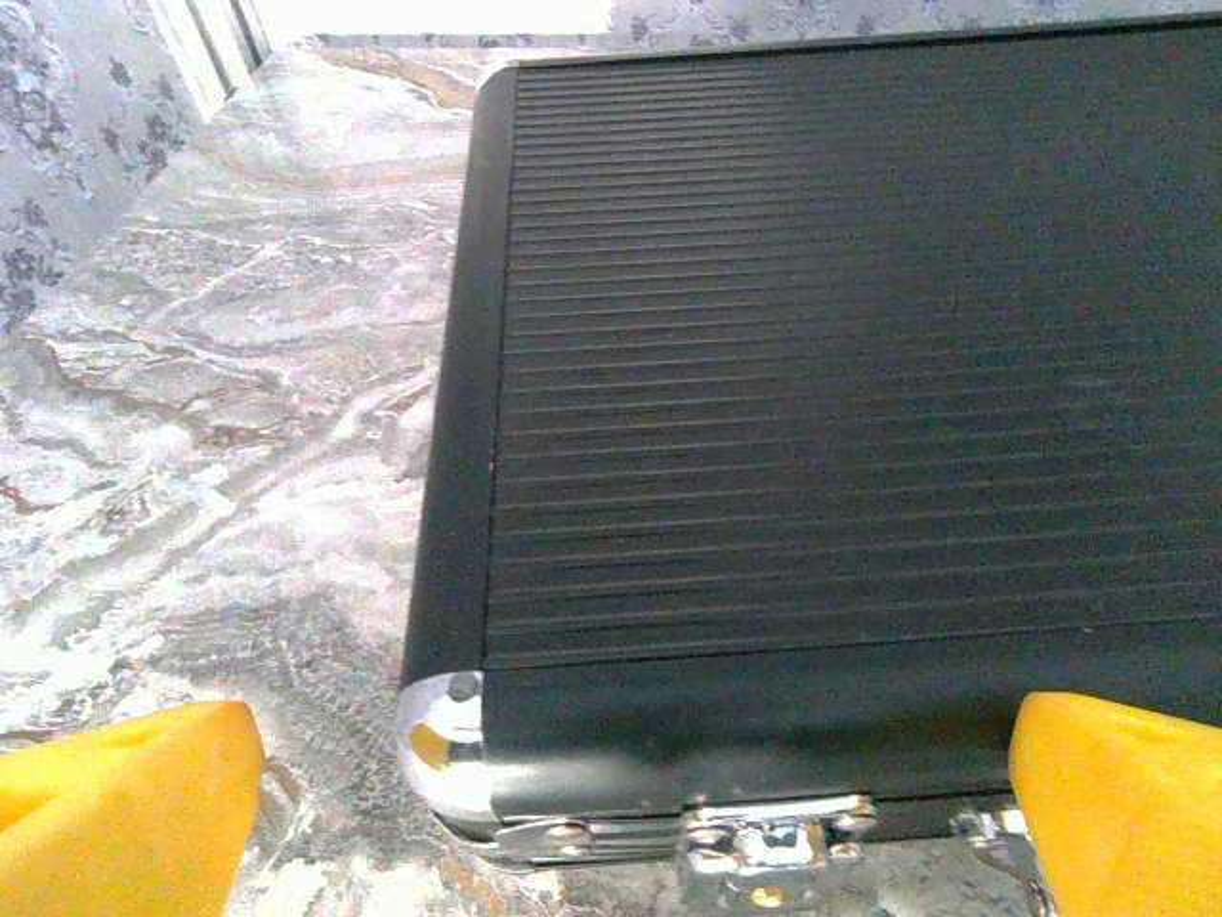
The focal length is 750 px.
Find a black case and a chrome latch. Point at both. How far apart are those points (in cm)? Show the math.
Black case: pixel (829, 457), depth ≈ 12.0 cm
Chrome latch: pixel (778, 858), depth ≈ 10.4 cm
Gap across the image ≈ 5.7 cm
Depth gap = 12.0 − 10.4 = 1.6 cm
Total distance = √(gap across the image² + depth gap²) = √(5.7² + 1.6²) = 5.9 cm
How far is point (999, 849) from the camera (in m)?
0.115
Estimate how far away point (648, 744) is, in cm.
9.6
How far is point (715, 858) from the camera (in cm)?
10.5
